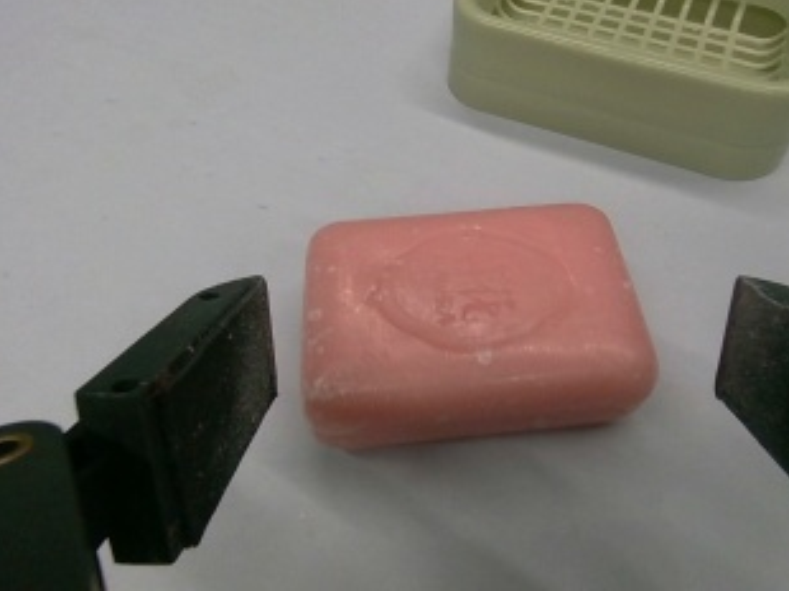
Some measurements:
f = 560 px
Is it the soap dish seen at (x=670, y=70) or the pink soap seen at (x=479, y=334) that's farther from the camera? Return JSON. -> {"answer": "soap dish"}
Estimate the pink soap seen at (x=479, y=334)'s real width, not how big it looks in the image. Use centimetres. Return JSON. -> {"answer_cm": 7.4}
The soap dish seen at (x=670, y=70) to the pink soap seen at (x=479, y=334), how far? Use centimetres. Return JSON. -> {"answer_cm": 10.8}
